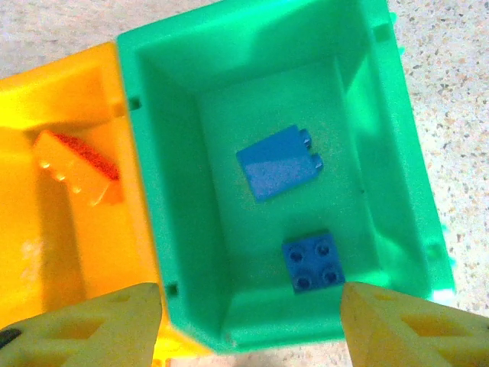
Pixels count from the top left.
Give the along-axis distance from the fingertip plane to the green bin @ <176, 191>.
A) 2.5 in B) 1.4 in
A) 2.5 in
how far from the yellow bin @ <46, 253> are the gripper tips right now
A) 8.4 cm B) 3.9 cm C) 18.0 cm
C) 18.0 cm
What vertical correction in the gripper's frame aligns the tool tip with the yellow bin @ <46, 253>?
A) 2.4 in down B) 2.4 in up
A) 2.4 in down
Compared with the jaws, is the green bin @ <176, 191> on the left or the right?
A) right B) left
B) left
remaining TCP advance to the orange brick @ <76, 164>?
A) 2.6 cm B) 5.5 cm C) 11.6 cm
C) 11.6 cm
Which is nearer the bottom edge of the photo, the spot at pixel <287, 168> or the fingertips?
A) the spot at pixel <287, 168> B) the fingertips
B) the fingertips
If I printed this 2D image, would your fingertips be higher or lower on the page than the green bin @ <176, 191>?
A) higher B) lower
B) lower
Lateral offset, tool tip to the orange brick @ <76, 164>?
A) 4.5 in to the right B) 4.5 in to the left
B) 4.5 in to the left
